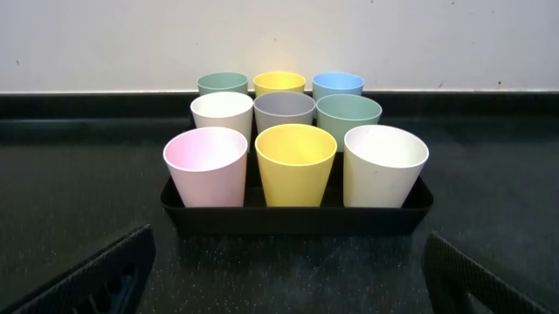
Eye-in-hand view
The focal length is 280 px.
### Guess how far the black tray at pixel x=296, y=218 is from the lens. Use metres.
The black tray at pixel x=296, y=218 sits about 0.264 m away.

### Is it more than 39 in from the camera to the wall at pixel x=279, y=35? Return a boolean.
False

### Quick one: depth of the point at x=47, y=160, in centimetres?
Close to 39.1 cm.

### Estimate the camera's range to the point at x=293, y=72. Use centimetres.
Somewhere near 45.8 cm.

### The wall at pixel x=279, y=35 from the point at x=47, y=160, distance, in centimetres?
Close to 37.9 cm.

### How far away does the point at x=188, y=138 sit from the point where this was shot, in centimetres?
About 28.2 cm.

